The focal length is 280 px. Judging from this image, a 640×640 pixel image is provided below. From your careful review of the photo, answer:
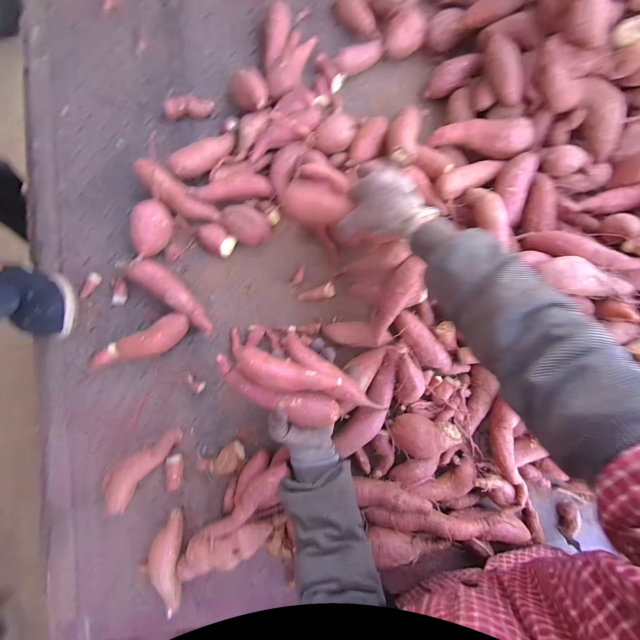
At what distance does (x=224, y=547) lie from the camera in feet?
1.416

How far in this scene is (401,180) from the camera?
0.414 m

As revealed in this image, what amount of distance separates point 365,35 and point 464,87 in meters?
0.217

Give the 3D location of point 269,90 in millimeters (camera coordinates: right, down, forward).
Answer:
(-94, -424, 525)

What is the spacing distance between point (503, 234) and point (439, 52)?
40.8 cm

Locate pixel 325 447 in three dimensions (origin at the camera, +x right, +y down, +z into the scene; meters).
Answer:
(0.008, 0.187, 0.417)

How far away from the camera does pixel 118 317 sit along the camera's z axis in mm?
516

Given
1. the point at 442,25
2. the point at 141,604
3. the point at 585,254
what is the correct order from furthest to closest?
the point at 442,25
the point at 141,604
the point at 585,254

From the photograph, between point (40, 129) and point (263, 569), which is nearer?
point (263, 569)

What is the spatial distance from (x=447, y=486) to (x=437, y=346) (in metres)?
0.230

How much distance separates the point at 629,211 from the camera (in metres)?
0.459

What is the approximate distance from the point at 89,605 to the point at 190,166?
30.27 inches

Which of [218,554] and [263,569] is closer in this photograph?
[218,554]

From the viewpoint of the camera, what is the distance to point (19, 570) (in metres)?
1.064

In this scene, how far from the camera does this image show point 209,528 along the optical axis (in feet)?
1.434

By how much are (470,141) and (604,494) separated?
541mm

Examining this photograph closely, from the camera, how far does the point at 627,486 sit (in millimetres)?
179

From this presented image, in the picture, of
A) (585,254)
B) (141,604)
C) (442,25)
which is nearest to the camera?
(585,254)

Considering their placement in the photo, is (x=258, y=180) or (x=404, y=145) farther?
(x=258, y=180)

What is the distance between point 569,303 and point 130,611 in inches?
30.90

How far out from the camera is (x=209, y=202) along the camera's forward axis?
49.8 centimetres

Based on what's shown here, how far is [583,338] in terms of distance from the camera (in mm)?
243

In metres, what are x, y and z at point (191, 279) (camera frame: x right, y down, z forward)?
(-0.235, -0.074, 0.518)
